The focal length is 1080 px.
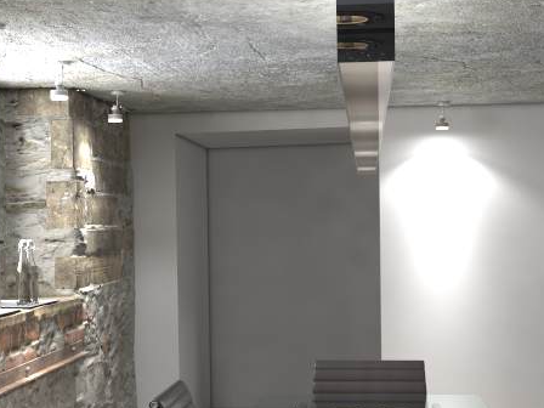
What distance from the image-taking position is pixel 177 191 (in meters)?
6.95

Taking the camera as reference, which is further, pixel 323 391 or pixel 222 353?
pixel 222 353

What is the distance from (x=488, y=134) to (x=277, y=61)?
2322 millimetres

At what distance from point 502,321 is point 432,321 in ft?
1.40

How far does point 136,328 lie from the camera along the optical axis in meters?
6.88

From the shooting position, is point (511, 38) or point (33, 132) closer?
point (511, 38)

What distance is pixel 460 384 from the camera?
6.70 meters

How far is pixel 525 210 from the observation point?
21.9 feet

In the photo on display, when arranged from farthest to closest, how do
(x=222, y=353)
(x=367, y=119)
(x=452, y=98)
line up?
(x=222, y=353)
(x=452, y=98)
(x=367, y=119)

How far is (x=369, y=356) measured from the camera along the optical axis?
26.6 ft

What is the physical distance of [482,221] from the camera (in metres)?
6.70

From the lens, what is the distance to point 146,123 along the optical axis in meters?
6.90

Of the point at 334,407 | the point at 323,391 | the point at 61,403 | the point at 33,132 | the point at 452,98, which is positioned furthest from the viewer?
the point at 452,98

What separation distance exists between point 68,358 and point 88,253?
0.74 m

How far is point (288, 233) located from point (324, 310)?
642 mm

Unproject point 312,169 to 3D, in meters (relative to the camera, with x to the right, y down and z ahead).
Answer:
(0.31, -0.26, 8.17)

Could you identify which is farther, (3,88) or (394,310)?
(394,310)

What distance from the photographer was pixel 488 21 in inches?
155

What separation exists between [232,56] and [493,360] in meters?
3.01

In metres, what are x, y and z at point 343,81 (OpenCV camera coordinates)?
(0.10, -0.17, 1.55)

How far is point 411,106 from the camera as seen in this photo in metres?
6.75

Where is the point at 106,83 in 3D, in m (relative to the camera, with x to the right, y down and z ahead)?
(-0.83, -0.61, 5.44)

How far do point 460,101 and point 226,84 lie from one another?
5.47ft
